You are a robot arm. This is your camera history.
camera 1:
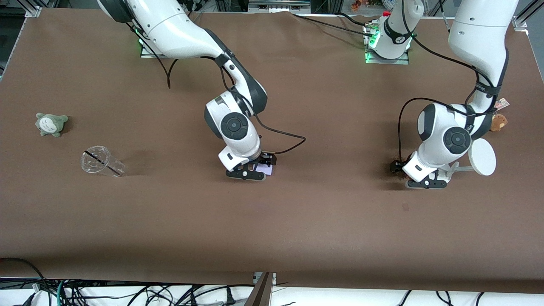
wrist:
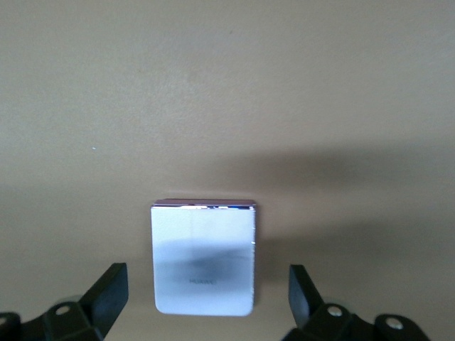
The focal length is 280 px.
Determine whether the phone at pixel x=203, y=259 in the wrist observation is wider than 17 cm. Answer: no
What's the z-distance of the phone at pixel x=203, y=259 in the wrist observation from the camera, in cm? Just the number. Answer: 19.8
